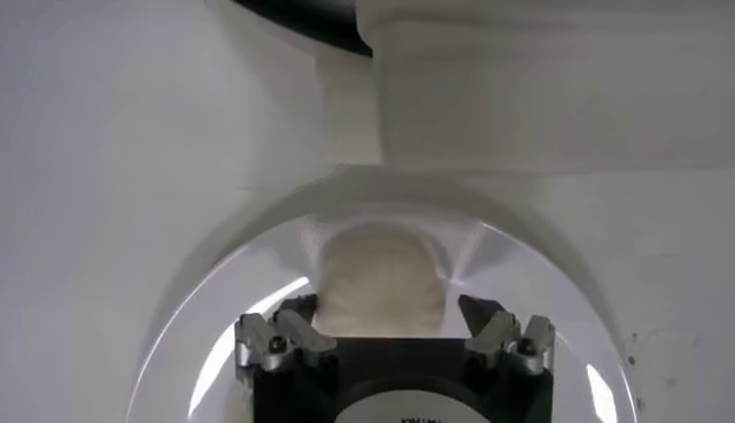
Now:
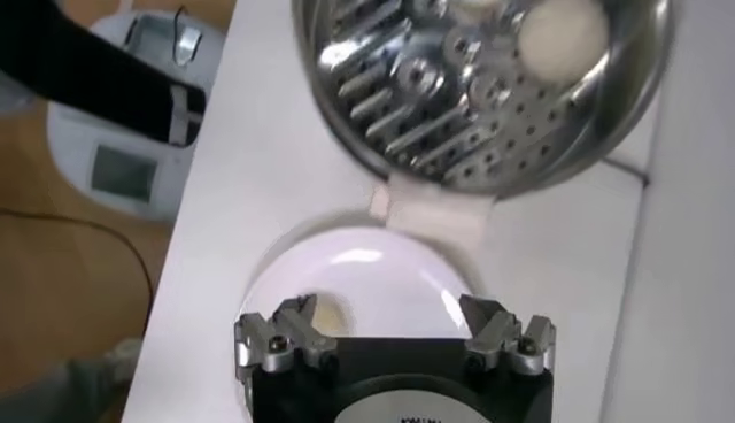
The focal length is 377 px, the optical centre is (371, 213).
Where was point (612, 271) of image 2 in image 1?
out of view
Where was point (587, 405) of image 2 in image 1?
out of view
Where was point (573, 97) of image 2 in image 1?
out of view
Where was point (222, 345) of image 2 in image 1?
out of view
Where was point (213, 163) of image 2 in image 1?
[7, 159]
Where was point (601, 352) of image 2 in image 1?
out of view
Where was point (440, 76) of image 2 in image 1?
out of view
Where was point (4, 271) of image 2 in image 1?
out of view
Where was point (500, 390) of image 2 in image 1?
on the gripper
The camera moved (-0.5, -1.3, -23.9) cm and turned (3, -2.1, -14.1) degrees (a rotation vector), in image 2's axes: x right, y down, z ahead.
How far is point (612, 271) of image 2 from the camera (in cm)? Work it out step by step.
In image 1: out of view, so can't triangulate
Depth ≈ 48.9 cm
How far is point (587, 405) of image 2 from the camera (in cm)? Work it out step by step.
In image 1: out of view, so can't triangulate
Depth ≈ 47.9 cm
